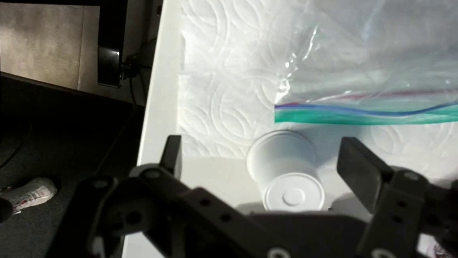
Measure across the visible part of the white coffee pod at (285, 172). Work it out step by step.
Physical size ≈ 4.4 cm
Endpoints: (253, 180), (316, 166)
Size in the image = √((316 - 253)² + (180 - 166)²) = 65 px
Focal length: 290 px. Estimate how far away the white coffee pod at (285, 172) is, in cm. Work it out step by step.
Distance from the camera = focal length × physical size / size in the image = 290 × 4.4 / 65 = 19.6 cm
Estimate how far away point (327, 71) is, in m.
0.202
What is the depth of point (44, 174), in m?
1.351
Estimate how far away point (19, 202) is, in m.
1.304
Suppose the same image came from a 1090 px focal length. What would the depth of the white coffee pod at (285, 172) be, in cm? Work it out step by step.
Distance from the camera = focal length × physical size / size in the image = 1090 × 4.4 / 65 = 73.8 cm
